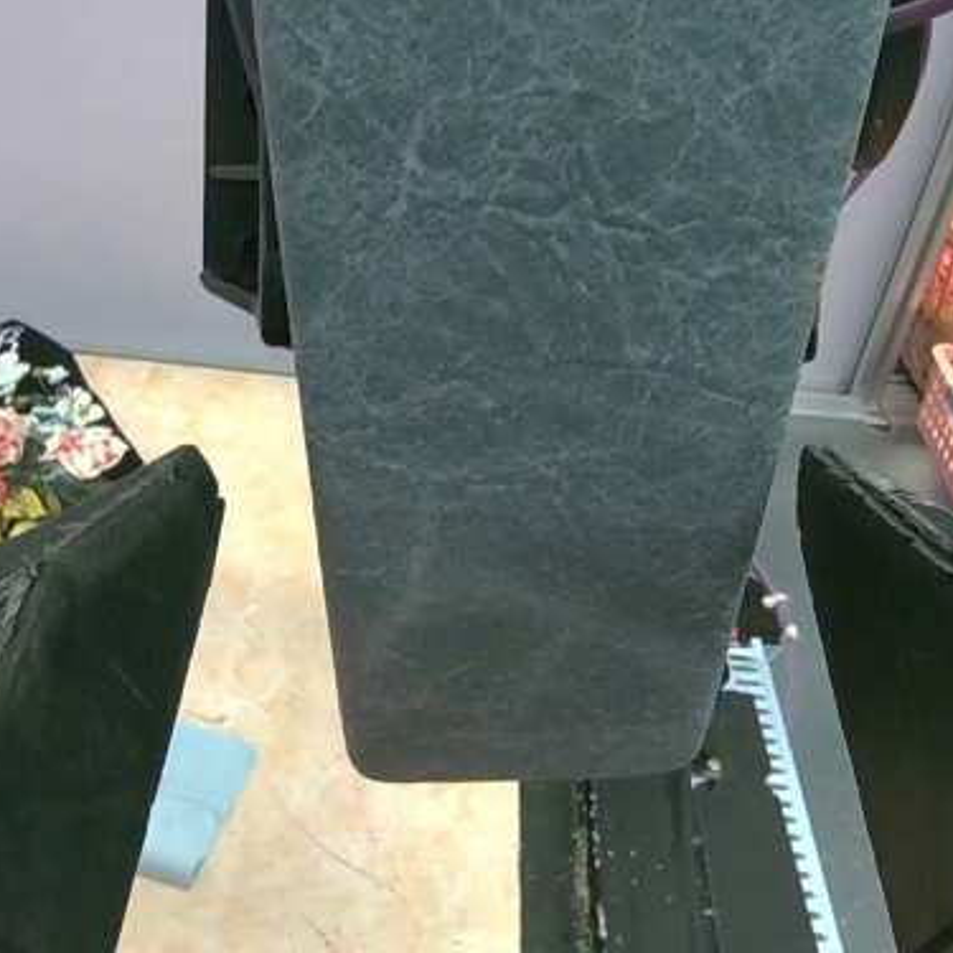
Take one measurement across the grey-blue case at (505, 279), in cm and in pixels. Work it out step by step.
Actual span ≈ 6.5 cm
Opposite edges: (285, 279), (822, 279)
Span in the image = 822 - 285 = 537 px
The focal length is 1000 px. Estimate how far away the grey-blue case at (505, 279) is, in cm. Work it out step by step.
Depth = focal length × actual span / span in the image = 1000 × 6.5 / 537 = 12.1 cm
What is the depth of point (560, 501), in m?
0.14
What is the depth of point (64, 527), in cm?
11.1
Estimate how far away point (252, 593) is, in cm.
67.2
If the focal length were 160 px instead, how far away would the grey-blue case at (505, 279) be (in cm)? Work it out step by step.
Depth = focal length × actual span / span in the image = 160 × 6.5 / 537 = 1.9 cm
